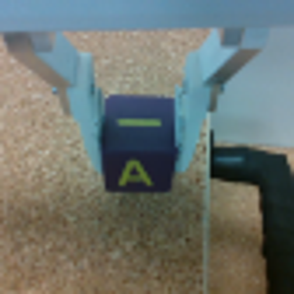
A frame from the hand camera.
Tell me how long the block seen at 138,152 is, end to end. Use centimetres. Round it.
Approx. 5 cm.
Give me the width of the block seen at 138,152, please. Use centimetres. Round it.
Approx. 4 cm.
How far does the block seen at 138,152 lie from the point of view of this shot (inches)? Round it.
Approx. 7 in.
